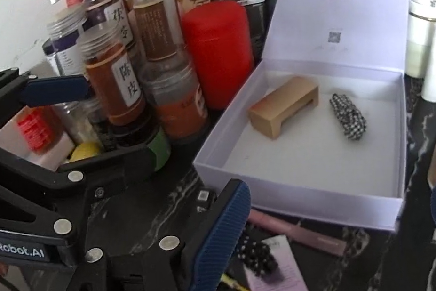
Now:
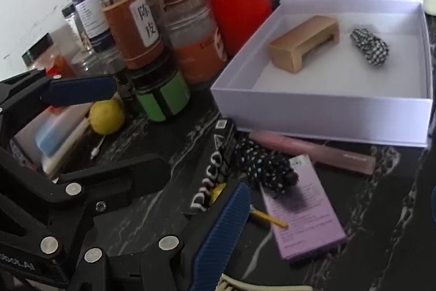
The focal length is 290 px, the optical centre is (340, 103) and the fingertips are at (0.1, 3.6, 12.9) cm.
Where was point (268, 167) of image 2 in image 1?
[252, 254]
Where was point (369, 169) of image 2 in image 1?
[340, 251]
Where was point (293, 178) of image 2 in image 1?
[273, 266]
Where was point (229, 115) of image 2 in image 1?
[210, 185]
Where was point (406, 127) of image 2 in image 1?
[375, 215]
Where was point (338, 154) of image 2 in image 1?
[313, 237]
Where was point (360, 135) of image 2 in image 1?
[333, 216]
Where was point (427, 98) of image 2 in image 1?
[397, 193]
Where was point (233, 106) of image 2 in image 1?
[213, 178]
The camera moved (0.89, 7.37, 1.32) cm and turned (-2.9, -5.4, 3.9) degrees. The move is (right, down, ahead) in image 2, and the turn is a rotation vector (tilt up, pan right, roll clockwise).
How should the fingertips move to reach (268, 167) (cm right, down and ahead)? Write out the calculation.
Same point in image 1: (252, 254)
Lens distortion: too large to triangulate
Estimated depth ≈ 21.8 cm
Right of the camera ≈ -5.6 cm
Down from the camera ≈ 4.9 cm
Offset = (right, down, depth) − fingertips = (-5.6, 4.9, 21.8) − (0.1, 3.6, 12.9) = (-5.7, 1.3, 8.9) cm
Would the fingertips close on that exact spot? no
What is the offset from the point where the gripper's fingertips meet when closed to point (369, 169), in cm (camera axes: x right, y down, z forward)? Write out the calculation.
Same point in image 1: (340, 251)
Lens distortion: too large to triangulate
Estimated depth ≈ 25.1 cm
Right of the camera = (x − centre x) × depth ÷ focal length = (369 − 340) × 25.1 ÷ 290 = 2.5 cm
Down from the camera = (y − centre y) × depth ÷ focal length = (169 − 103) × 25.1 ÷ 290 = 5.7 cm
Offset = (right, down, depth) − fingertips = (2.5, 5.7, 25.1) − (0.1, 3.6, 12.9) = (2.4, 2.1, 12.2) cm
Would the fingertips close on that exact spot? no
